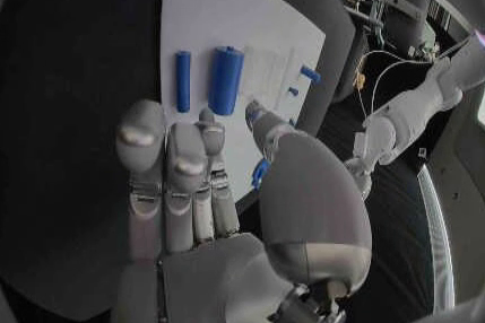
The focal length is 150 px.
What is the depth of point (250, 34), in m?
0.176
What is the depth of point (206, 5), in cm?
12.3
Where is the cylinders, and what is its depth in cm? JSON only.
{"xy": [225, 79], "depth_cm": 15.1}
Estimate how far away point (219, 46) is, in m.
0.159
